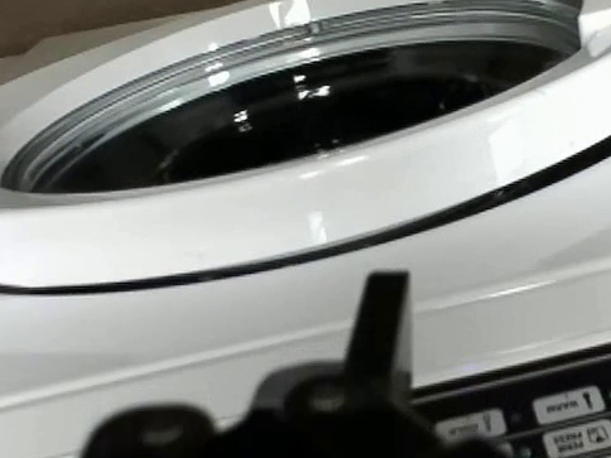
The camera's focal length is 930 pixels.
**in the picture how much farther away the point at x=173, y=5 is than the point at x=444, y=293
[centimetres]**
About 77 cm further away.

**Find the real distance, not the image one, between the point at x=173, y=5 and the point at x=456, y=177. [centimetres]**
Best guess: 79 cm.

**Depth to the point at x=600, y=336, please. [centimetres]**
Close to 33 cm.

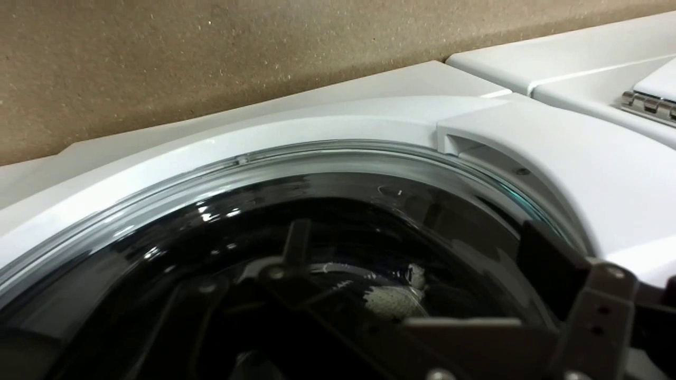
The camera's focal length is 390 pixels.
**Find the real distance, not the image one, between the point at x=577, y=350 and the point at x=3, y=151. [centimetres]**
Best guess: 88 cm.

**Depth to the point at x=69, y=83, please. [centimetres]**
Close to 64 cm.

